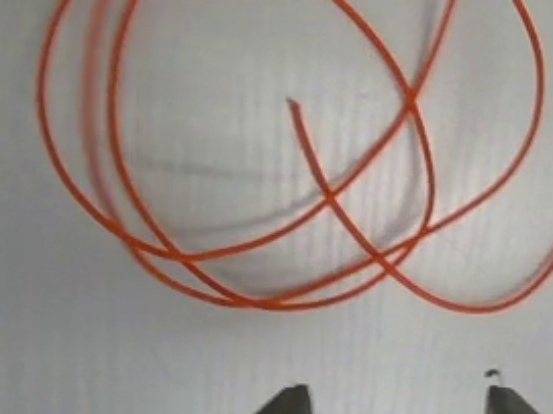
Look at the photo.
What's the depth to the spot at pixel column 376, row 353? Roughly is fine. It's about 9 in away.
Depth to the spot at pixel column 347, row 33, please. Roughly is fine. 8 in from the camera.
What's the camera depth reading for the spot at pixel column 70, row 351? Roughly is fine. Its depth is about 8 in.
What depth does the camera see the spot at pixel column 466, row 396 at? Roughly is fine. That's 9 in.
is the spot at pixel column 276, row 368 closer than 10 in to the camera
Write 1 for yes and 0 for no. 1
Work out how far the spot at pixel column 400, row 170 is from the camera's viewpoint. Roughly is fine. Looks like 9 in.
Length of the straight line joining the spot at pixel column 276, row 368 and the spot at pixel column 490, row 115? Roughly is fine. About 4 in apart.
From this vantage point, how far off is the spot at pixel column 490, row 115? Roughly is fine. Close to 9 in.
